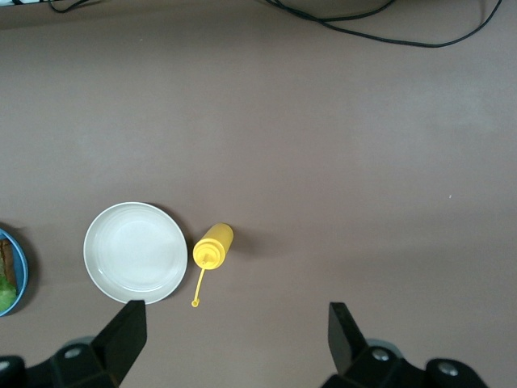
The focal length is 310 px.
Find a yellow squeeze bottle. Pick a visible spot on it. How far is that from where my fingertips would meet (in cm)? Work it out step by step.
Where the fingertips would meet: at (239, 309), depth ≈ 16.4 cm
Yellow squeeze bottle: at (211, 250), depth ≈ 45.2 cm
Ahead = object depth − fingertip depth = 45.2 − 16.4 = 28.8 cm
Right of the fingertips ≈ -6.0 cm
Down from the fingertips ≈ 1.9 cm
Total distance = √(ahead² + right² + down²) = √(28.8² + (-6.0)² + 1.9²) = 29.5 cm
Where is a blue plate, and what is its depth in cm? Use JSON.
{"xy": [18, 256], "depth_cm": 60.8}
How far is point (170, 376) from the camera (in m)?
0.636
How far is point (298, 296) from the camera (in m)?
0.611
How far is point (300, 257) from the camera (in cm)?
60.3
